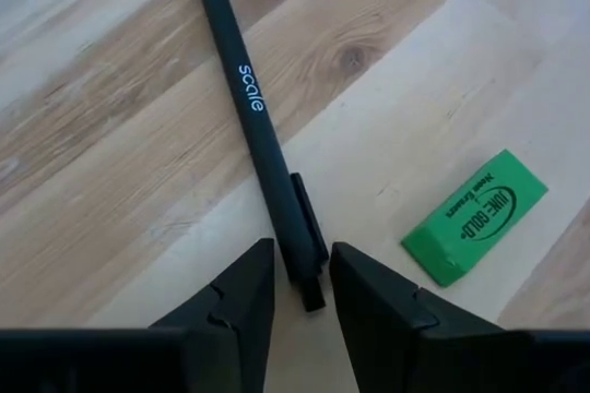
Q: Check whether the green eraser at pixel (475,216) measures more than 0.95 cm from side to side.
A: Yes
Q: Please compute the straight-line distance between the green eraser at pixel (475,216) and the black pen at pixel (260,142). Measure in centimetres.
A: It comes to 7.3 cm.
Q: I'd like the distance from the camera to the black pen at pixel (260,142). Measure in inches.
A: About 4.6 in.
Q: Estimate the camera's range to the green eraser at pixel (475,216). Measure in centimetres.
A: The depth is 11.2 cm.
